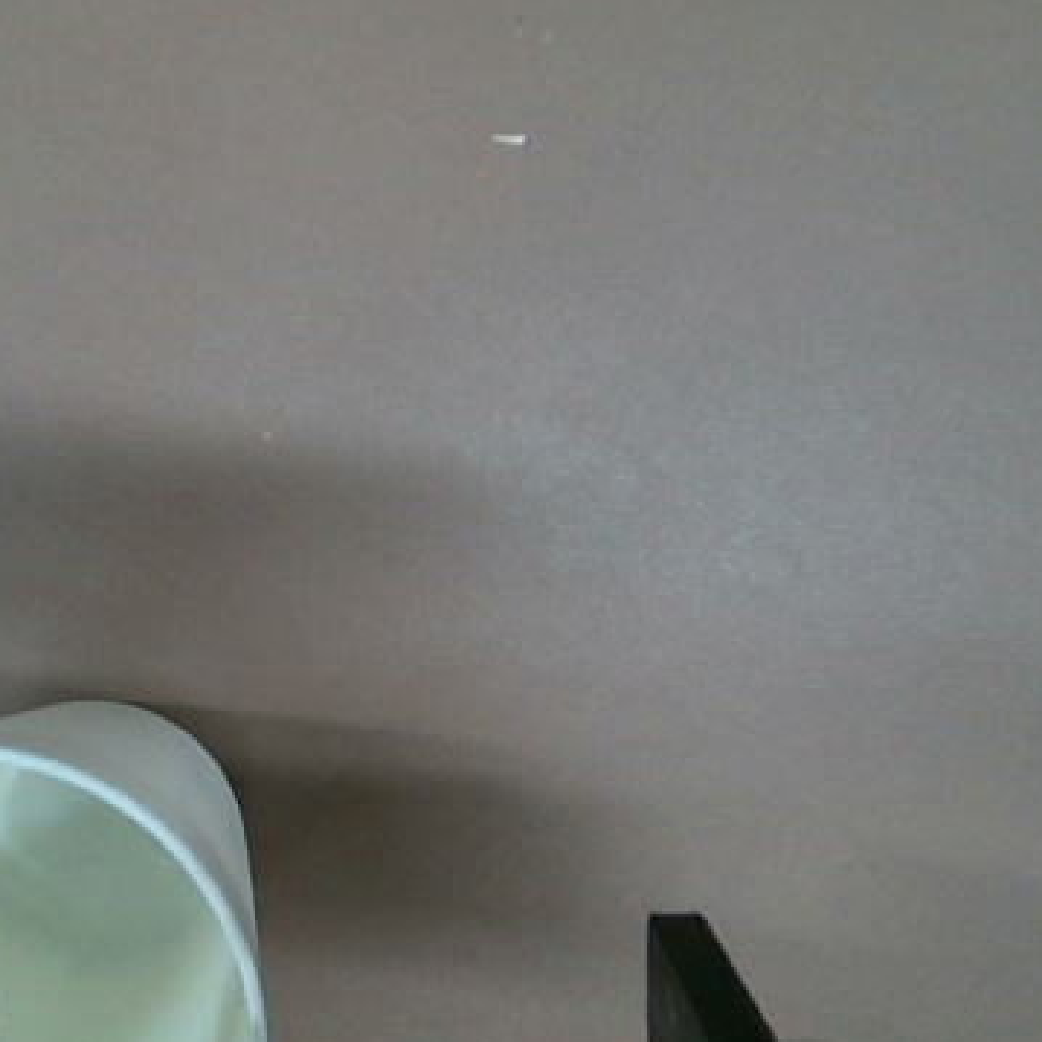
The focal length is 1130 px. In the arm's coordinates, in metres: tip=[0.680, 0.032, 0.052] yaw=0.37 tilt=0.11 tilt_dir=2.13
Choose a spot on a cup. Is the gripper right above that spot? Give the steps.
Cup: at (71, 828)
Where the gripper would land: (338, 832)
Offset right in the image ≈ -0.052 m
Offset up in the image ≈ 0.002 m
Image right, in the arm's axes = (cos(yaw), sin(yaw)) = (cos(0.37), sin(0.37)) = (0.932, 0.362)
Image up, in the arm's axes = (-sin(yaw), cos(yaw)) = (-0.362, 0.932)
Move = offset right × image right + offset up × image up = -0.052 × (0.932, 0.362) + 0.002 × (-0.362, 0.932) = (-0.049, -0.017) m
Goal = tip + move = (0.680, 0.032) + (-0.049, -0.017) = (0.631, 0.015) m
Distance to move = √((-0.049)² + (-0.017)²) = 0.052 m
Lined up (within 0.02 m)? 0.052 ≥ 0.02, so no
